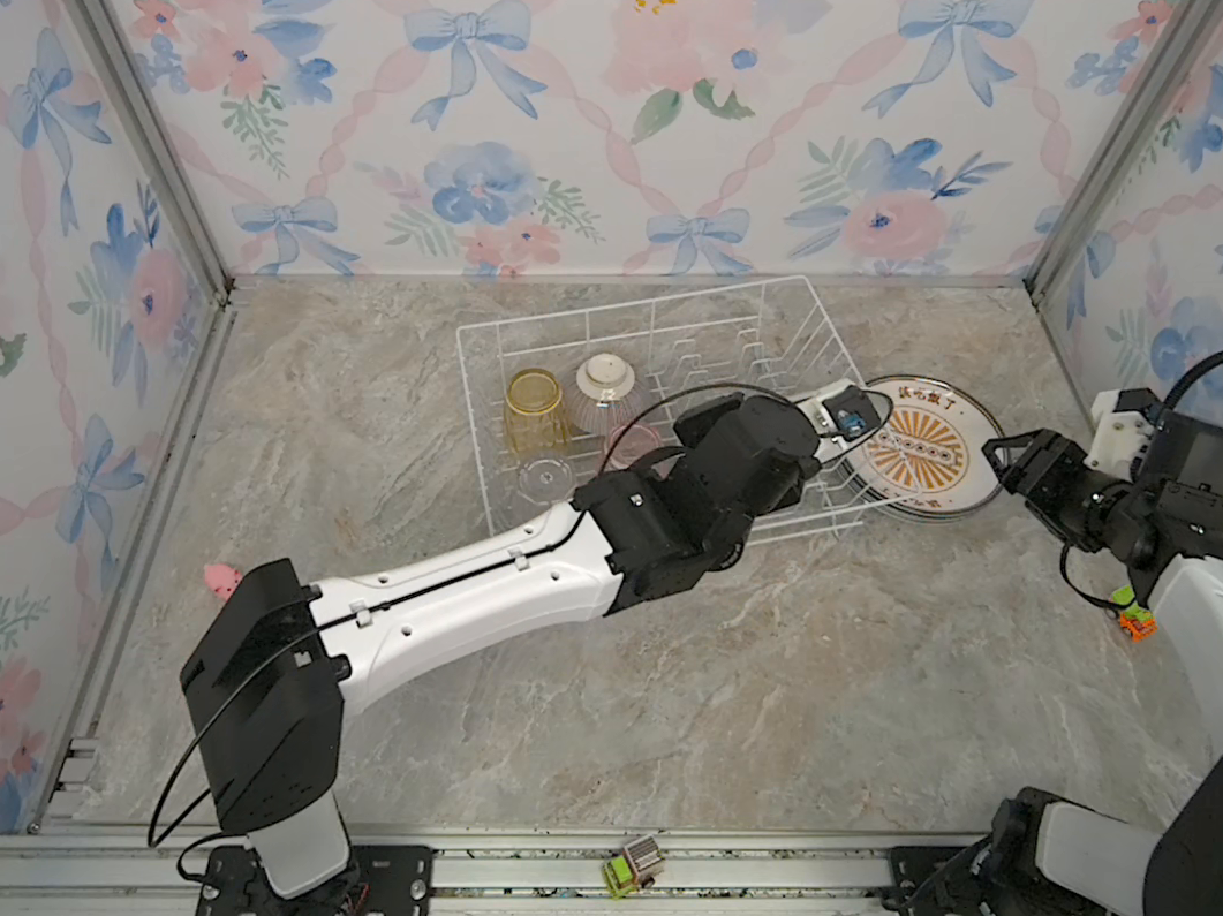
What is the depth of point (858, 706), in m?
0.864
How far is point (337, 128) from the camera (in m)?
1.076
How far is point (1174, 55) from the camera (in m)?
0.959
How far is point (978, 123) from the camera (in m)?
1.068
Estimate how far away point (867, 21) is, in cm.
97.2
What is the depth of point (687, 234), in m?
1.213
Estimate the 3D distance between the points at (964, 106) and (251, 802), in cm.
103.9
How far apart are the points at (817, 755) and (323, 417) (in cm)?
68.1
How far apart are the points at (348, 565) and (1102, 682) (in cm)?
80.0
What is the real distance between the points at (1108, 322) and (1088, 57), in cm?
33.8
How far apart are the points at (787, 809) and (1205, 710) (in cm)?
40.1
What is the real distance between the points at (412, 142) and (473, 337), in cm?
26.5
